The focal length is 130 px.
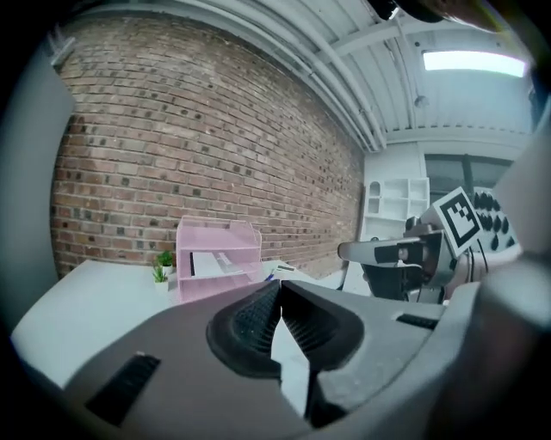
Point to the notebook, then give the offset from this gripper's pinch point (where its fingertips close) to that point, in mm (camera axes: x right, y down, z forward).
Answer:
(215, 263), offset (-206, 93, 274)

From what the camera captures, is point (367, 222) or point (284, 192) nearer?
point (284, 192)

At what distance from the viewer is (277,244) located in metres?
0.978

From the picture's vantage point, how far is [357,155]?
193.9cm

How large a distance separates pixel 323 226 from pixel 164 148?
144.1cm

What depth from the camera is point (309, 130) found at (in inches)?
42.37

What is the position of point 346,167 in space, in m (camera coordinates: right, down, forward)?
(0.975, -0.720, 1.630)

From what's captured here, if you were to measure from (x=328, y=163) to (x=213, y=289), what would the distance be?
1.486 meters

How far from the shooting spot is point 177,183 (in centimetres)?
53.2

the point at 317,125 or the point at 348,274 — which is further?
the point at 348,274

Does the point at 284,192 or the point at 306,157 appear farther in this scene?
the point at 306,157

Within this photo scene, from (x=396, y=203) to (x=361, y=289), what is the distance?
143.5cm

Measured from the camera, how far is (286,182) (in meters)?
0.964

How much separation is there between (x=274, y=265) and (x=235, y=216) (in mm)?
394

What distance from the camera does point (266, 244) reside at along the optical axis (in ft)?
2.986

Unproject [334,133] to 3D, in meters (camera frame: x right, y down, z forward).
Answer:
(0.719, -1.063, 1.381)

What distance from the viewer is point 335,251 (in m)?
1.635

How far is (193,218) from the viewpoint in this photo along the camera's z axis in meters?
0.598
